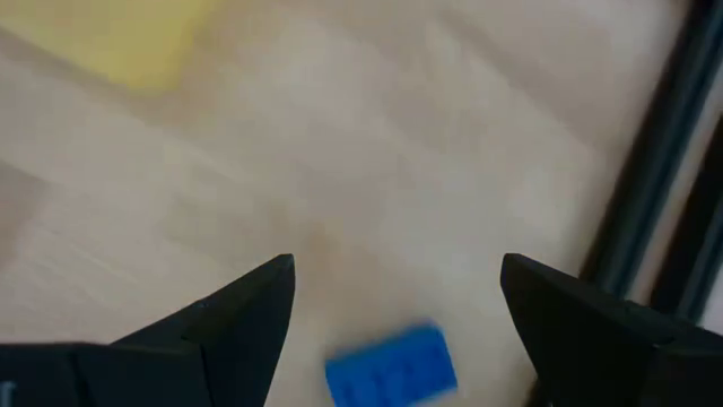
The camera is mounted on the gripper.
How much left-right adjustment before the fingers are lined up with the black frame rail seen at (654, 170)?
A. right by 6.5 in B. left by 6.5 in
A.
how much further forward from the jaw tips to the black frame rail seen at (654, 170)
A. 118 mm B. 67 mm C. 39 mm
A.
